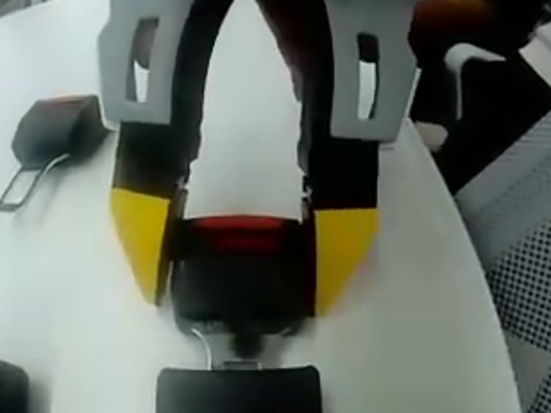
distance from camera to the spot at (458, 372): 13.9 centimeters
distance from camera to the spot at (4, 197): 17.7 centimeters
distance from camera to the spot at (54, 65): 28.2 centimeters
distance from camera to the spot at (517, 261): 17.4 centimeters
